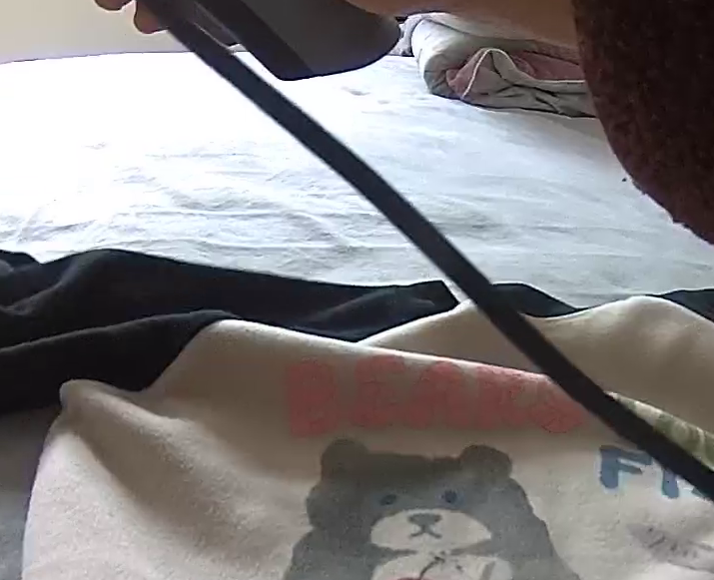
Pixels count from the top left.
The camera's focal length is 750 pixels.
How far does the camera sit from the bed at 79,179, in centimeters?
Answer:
about 57.4 centimetres
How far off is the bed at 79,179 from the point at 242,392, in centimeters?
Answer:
about 38.2 centimetres
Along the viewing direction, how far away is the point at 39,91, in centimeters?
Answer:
about 99.7 centimetres
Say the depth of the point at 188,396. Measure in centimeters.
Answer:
about 26.5 centimetres
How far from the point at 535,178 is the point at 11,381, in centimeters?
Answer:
about 51.9 centimetres
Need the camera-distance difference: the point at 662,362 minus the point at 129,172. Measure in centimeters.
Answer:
about -28.9 centimetres
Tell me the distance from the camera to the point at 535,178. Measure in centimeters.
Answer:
about 67.3 centimetres
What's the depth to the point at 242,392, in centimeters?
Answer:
about 26.6 centimetres
